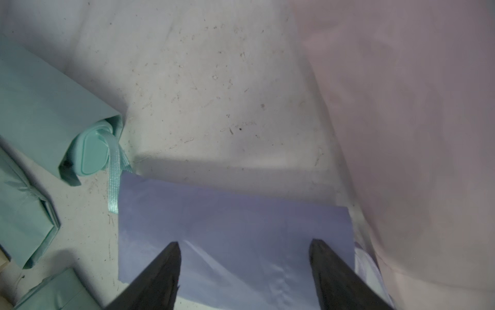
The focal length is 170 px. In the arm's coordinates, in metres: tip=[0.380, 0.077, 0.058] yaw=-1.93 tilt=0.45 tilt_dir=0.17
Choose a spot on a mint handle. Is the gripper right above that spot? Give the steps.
Mint handle: pixel (92, 149)
Spot straight below the gripper: (249, 241)
Gap right in the image ≈ -0.137 m
Gap up in the image ≈ 0.048 m
Image right, in the arm's axes = (cos(yaw), sin(yaw)) = (cos(-1.93), sin(-1.93)) = (-0.352, -0.936)
Image up, in the arm's axes = (-sin(yaw), cos(yaw)) = (0.936, -0.352)
Move = gap right × image right + gap up × image up = -0.137 × (-0.352, -0.936) + 0.048 × (0.936, -0.352) = (0.093, 0.111) m
Goal = tip + move = (0.380, 0.077) + (0.093, 0.111) = (0.473, 0.188) m
Distance to move = √(0.093² + 0.111²) = 0.145 m
Lined up (within 0.02 m)? 0.145 ≥ 0.02, so no
